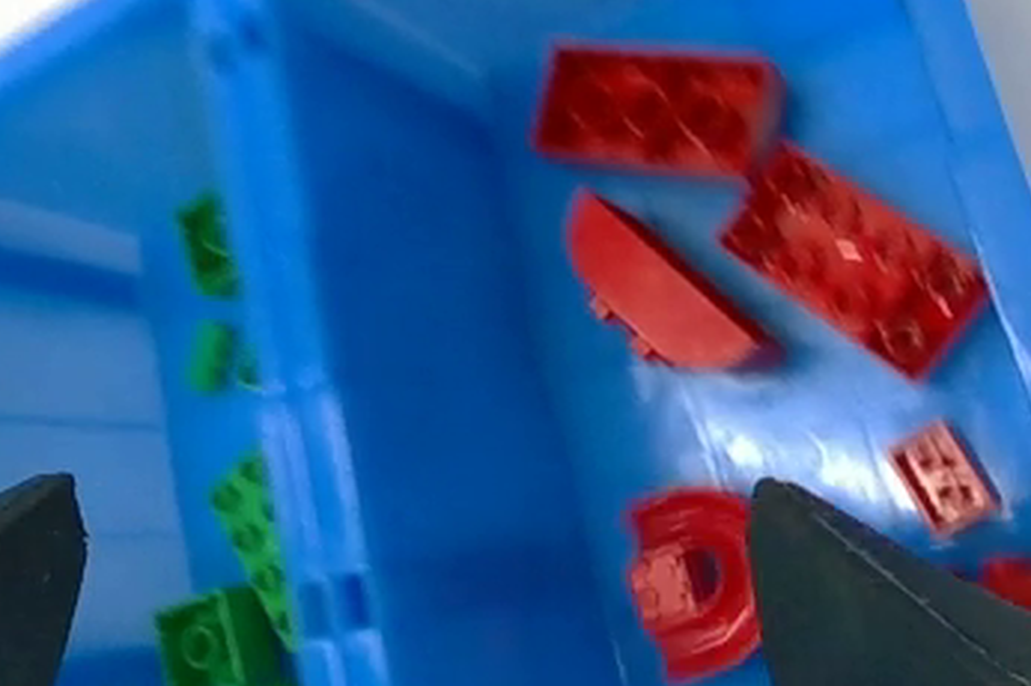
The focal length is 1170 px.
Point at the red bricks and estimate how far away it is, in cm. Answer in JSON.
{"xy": [847, 249], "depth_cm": 28.9}
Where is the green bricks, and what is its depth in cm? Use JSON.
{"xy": [236, 666], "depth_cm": 36.7}
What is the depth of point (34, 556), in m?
0.134
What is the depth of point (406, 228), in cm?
30.1
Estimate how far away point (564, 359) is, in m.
0.342
